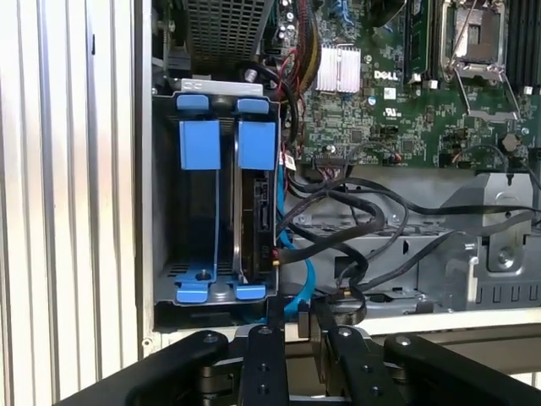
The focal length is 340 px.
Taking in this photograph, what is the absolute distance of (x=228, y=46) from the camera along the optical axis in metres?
0.25

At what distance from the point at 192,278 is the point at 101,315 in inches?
6.70

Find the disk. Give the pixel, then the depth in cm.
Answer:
(258, 211), 19.3 cm

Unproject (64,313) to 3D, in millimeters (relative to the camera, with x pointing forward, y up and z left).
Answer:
(315, -101, 195)

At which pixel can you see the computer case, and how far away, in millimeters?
[145,170], 165 millimeters

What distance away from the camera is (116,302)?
0.32 m

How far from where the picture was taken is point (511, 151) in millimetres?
370

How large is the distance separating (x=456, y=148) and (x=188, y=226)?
0.29 meters

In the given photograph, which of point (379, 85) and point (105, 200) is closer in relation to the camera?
point (105, 200)

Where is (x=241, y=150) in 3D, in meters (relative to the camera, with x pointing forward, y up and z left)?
(0.183, 0.031, 0.016)

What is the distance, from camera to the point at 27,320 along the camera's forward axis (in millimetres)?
308

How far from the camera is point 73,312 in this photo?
1.038 feet

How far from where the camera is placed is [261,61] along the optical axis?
31.3 cm

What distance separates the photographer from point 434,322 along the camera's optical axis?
7.87 inches

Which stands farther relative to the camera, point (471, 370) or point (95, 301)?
point (95, 301)

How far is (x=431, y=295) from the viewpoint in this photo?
0.25 meters

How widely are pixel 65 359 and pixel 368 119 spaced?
37.8 centimetres

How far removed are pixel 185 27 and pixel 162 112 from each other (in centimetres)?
6.5

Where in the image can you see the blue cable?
[310,277]

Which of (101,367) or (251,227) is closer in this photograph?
(251,227)
